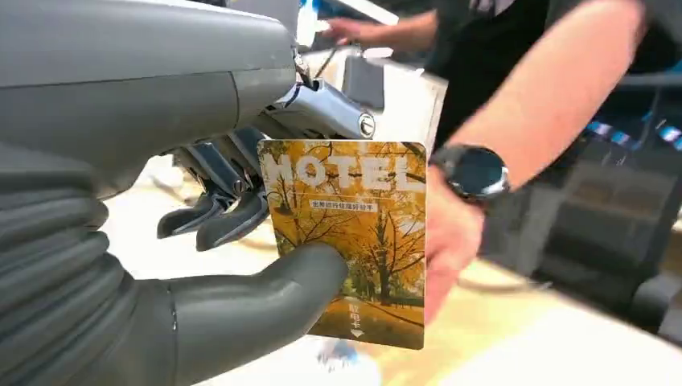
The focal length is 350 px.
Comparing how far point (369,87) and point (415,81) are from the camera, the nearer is point (369,87).
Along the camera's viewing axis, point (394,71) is fifty-one centimetres out.
